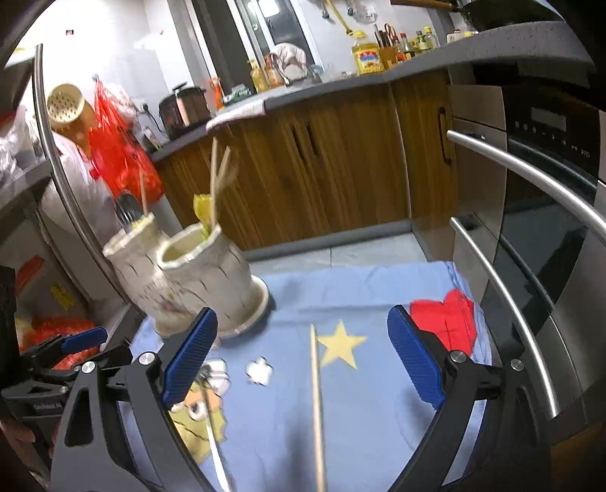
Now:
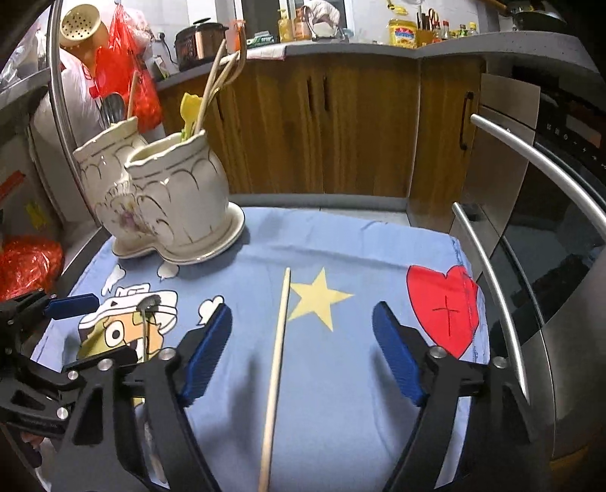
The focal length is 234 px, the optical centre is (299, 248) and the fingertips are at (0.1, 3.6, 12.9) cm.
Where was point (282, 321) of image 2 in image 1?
[315, 369]
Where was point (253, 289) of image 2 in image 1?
[287, 346]
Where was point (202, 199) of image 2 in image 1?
[232, 285]
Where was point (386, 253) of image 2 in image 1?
[391, 295]
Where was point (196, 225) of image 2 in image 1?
[231, 306]
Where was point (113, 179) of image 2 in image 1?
[148, 275]
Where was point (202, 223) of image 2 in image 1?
[235, 302]
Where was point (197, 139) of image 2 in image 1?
[217, 238]
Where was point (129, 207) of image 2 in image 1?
[168, 298]
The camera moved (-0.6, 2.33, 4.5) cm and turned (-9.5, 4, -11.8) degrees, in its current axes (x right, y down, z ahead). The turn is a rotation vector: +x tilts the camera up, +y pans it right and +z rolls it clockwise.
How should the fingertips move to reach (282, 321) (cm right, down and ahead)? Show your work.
Match in image 1: (315, 369)
Lens distortion: too large to triangulate
Estimated depth ≈ 16.4 cm
Right of the camera ≈ -1.3 cm
Down from the camera ≈ 5.3 cm
From the fingertips = (right, down, depth) - fingertips = (-1.3, 5.3, 16.4) - (0.1, 3.6, 12.9) = (-1.4, 1.7, 3.5) cm
Is that point where the fingertips would close? no
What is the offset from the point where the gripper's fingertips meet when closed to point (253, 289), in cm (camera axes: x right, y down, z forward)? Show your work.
Match in image 1: (287, 346)
Lens distortion: too large to triangulate
Estimated depth ≈ 19.1 cm
Right of the camera ≈ -3.9 cm
Down from the camera ≈ 3.4 cm
From the fingertips = (right, down, depth) - fingertips = (-3.9, 3.4, 19.1) - (0.1, 3.6, 12.9) = (-4.0, -0.2, 6.2) cm
Is that point where the fingertips would close? no
